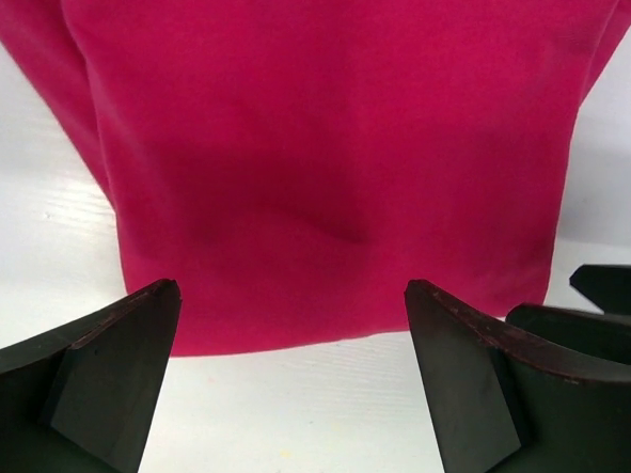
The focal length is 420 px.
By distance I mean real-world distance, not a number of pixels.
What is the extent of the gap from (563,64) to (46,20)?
0.658 ft

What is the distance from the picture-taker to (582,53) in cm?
17.2

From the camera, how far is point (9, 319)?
0.21 meters

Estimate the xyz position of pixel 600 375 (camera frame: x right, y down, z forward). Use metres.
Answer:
(0.043, 0.021, 0.063)

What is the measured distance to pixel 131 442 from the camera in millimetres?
110

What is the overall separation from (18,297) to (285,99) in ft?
0.54

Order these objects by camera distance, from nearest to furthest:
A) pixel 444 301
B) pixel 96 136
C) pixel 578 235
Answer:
pixel 444 301, pixel 96 136, pixel 578 235

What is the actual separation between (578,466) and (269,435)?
0.780ft

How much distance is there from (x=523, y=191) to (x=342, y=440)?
19.6 cm

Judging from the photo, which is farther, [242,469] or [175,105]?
[242,469]

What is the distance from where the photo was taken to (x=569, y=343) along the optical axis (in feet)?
0.49

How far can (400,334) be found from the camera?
248 millimetres

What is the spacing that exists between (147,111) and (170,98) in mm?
10

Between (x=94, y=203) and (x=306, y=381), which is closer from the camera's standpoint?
(x=94, y=203)

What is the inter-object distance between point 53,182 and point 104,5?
81 mm

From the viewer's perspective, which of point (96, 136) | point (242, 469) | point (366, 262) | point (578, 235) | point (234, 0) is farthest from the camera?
point (242, 469)

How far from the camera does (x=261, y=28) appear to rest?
0.508 feet

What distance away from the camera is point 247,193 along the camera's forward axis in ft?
0.58

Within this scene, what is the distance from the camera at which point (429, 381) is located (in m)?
0.13

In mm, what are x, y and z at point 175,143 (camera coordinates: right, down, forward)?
(-55, -37, 164)

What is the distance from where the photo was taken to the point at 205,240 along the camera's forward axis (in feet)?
0.59

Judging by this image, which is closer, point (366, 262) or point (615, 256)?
point (366, 262)

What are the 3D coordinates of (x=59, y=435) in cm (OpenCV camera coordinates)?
(-4.9, 3.8, 7.8)
